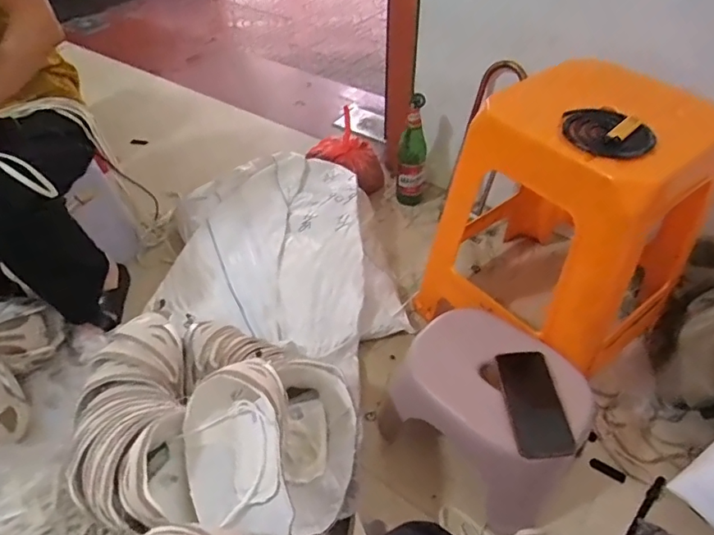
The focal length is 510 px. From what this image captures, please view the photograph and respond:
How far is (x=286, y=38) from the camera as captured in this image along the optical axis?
7.631 feet

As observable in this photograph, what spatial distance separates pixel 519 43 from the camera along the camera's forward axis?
103.9cm

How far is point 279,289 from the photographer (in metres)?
1.061

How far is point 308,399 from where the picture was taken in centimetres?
80.3

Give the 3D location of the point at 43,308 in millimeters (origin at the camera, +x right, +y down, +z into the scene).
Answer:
(-623, 82, 1023)

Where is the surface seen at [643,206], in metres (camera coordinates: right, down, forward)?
(0.362, -0.077, 0.648)

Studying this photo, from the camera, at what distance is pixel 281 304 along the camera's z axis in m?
1.043

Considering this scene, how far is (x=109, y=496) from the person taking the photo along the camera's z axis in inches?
24.56

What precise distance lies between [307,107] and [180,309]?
1166mm

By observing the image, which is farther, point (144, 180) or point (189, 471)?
point (144, 180)

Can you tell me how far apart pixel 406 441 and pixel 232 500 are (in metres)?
0.361

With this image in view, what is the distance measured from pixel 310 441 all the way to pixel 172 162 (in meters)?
1.148

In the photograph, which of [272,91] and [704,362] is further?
[272,91]

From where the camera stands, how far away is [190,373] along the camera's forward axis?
2.794 ft

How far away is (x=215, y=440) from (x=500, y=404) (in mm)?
406

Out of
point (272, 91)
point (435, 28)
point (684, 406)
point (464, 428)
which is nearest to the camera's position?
point (464, 428)

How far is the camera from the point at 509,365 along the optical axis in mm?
779

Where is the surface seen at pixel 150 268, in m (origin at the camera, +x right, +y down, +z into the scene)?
(-0.510, 0.003, 1.269)

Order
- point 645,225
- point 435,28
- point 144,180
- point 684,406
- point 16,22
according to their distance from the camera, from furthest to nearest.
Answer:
point 144,180
point 435,28
point 684,406
point 16,22
point 645,225

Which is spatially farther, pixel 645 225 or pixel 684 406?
pixel 684 406

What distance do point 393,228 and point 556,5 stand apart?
63.1 cm

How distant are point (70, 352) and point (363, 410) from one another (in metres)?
0.599

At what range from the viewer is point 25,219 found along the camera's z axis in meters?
0.975
